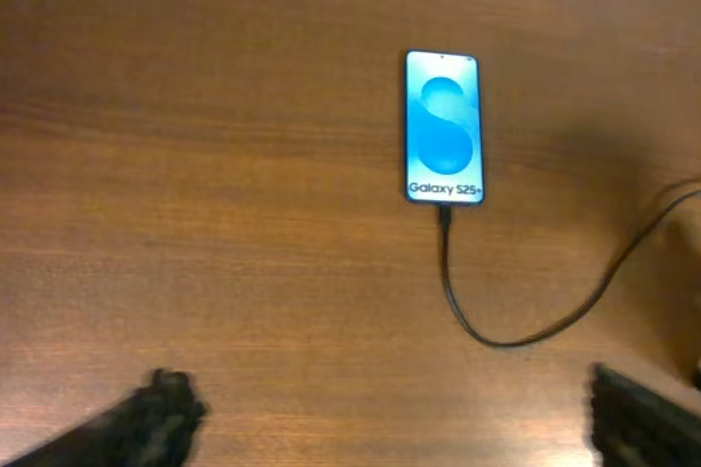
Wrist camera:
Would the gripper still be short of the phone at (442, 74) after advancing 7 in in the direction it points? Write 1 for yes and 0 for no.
1
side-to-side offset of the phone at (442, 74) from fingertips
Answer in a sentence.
Relative to the jaws, the side-to-side position of the phone at (442, 74) is 4.5 cm to the right.
